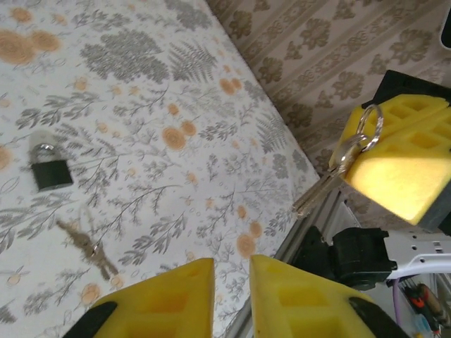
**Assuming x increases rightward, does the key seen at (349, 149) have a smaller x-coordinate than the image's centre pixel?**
no

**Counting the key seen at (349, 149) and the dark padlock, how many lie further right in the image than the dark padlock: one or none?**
one

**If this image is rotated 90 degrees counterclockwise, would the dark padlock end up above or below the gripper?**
below

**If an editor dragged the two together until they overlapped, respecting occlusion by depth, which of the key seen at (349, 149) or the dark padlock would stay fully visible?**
the key

